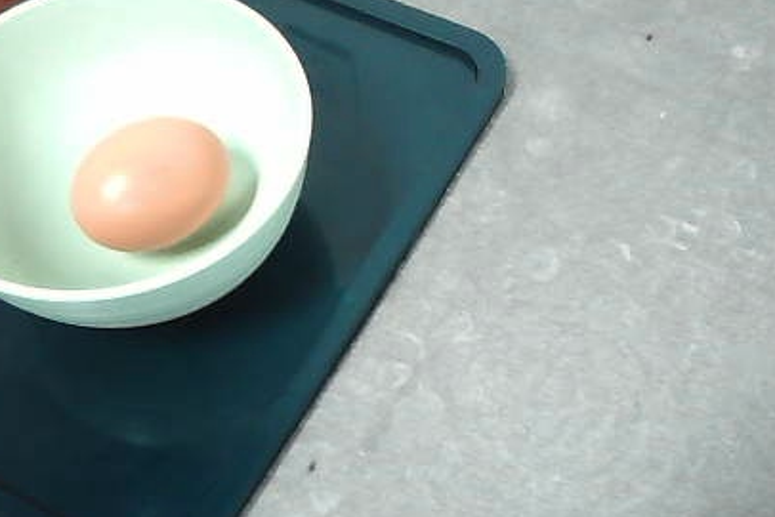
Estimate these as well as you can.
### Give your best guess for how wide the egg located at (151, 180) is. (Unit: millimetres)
56 mm

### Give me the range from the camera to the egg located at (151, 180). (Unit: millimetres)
291 mm

